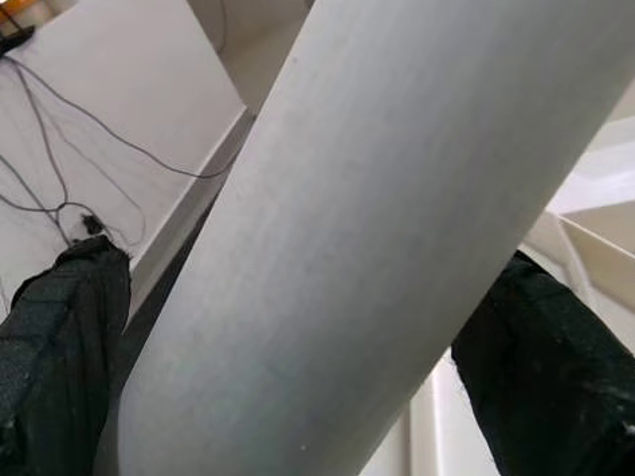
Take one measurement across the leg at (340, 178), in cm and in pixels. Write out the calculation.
Physical size ≈ 3.6 cm
Endpoints: (249, 133), (507, 261)
Apparent size = sqrt((507 - 249)^2 + (261 - 133)^2) = 288 px
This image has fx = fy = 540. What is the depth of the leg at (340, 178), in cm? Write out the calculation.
Distance from the camera = focal length * physical size / apparent size = 540 * 3.6 / 288 = 6.8 cm
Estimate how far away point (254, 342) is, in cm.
6.7
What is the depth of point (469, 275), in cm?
6.6
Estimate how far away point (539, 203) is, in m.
0.06
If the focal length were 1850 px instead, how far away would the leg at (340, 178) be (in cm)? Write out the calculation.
Distance from the camera = focal length * physical size / apparent size = 1850 * 3.6 / 288 = 23.1 cm
